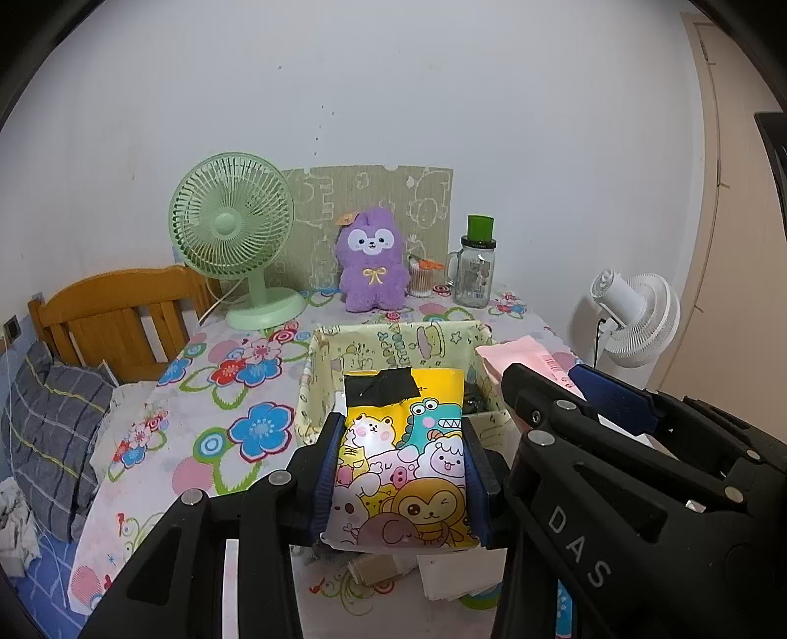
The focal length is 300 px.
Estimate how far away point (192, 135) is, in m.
0.443
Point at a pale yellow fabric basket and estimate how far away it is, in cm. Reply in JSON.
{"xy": [394, 344], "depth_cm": 34.3}
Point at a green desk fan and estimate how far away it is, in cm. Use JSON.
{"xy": [231, 236], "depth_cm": 39.3}
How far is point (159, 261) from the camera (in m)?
0.574
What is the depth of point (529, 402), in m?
0.100
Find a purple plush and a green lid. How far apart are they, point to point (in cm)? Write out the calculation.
Purple plush: at (374, 266), depth: about 56.1 cm
Green lid: at (480, 228), depth: about 53.7 cm
Difference in the image plane: about 21.6 cm
Depth difference = 56.1 - 53.7 = 2.4 cm
Distance = sqrt(difference in the image plane^2 + depth difference^2) = sqrt(21.6^2 + 2.4^2) = 21.7 cm
